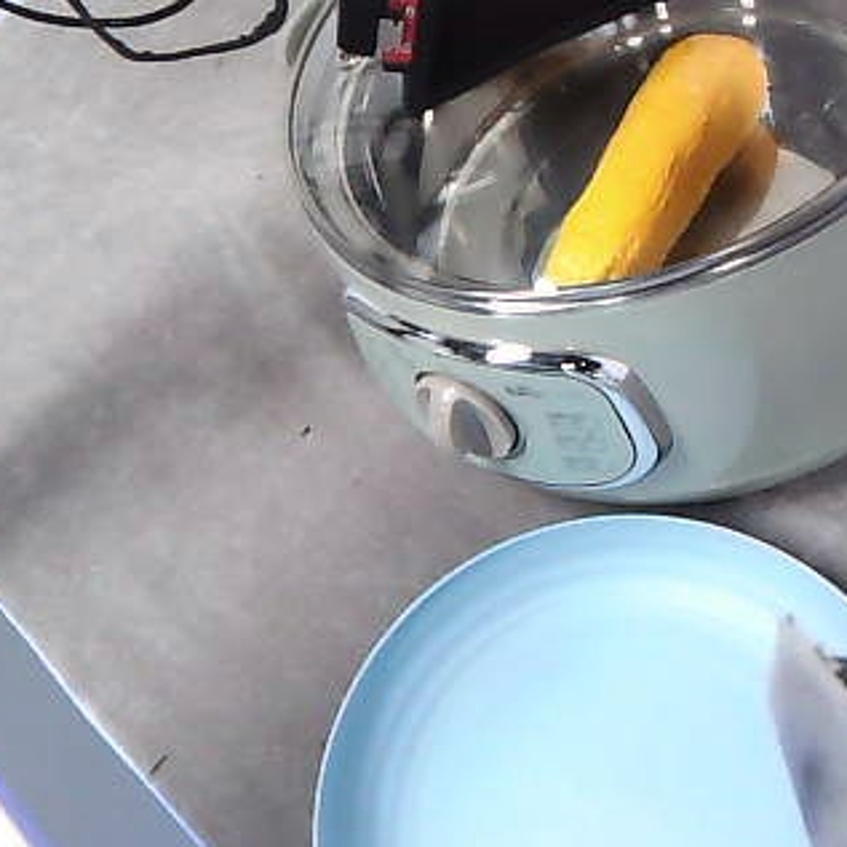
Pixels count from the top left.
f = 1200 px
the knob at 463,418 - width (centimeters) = 4
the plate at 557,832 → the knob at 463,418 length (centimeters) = 14
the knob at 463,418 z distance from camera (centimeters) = 40
